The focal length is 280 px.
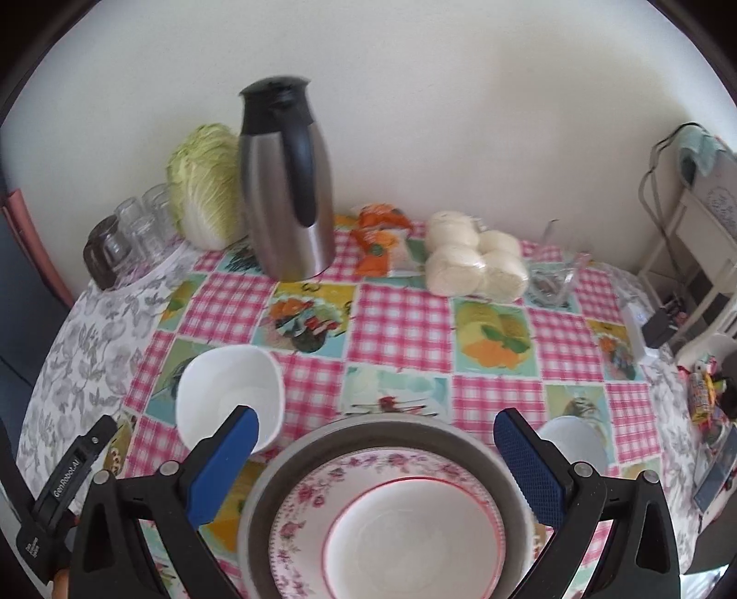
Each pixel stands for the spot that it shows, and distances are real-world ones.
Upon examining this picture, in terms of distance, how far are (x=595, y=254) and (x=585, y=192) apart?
6.66 inches

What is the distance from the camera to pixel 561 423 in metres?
0.222

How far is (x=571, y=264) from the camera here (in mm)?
302

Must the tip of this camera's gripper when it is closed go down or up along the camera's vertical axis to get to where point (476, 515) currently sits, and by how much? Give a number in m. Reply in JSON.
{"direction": "down", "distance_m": 0.089}

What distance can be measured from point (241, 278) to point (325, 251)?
5.34 inches

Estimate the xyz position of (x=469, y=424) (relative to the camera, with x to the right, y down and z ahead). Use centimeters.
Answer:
(10.1, 10.5, 27.4)

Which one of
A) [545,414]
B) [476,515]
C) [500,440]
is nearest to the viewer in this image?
[500,440]

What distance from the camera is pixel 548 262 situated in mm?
334

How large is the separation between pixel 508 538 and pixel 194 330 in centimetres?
42.4

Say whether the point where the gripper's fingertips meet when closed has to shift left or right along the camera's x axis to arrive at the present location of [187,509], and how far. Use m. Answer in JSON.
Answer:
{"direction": "left", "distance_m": 0.052}

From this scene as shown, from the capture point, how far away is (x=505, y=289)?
0.348 m

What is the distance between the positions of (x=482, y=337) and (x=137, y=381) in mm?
458

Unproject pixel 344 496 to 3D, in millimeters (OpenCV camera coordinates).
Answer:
(-24, 141, 202)

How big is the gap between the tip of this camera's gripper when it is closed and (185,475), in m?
0.089

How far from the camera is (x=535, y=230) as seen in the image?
0.488m

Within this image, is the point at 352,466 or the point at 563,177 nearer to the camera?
the point at 352,466

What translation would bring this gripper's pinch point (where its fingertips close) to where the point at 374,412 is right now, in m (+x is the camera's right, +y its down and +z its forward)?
(0.000, 0.053, 0.151)

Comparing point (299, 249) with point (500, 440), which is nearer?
point (500, 440)

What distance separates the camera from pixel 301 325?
1.115 feet

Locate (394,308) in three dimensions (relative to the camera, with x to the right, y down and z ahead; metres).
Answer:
(0.026, -0.021, 0.359)

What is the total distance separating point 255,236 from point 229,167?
11.3cm

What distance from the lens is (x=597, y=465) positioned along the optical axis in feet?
0.642

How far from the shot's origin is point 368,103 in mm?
345

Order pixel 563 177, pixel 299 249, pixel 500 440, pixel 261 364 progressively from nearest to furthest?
pixel 500 440
pixel 261 364
pixel 299 249
pixel 563 177

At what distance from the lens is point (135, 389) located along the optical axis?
267mm

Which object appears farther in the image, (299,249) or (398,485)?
(299,249)

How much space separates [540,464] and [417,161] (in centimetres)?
47.7
